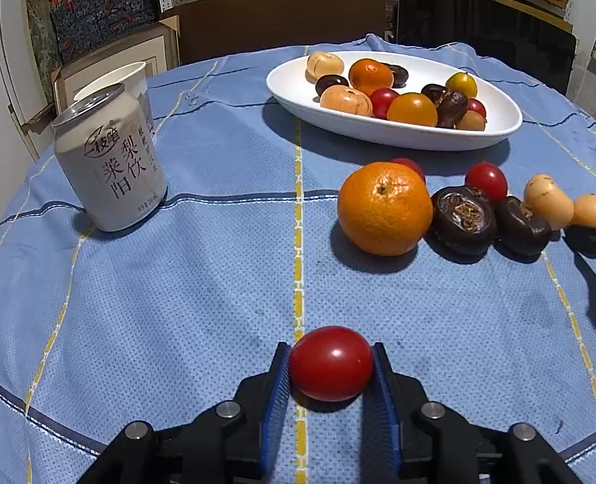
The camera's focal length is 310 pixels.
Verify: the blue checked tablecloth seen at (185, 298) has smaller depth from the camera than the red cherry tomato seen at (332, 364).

No.

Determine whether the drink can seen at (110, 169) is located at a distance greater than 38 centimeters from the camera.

No.

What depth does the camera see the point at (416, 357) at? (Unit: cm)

11.9 centimeters.

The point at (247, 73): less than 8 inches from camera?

No.

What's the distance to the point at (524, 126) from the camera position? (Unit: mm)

279 millimeters.

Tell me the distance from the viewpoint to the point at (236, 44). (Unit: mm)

1032 millimeters.

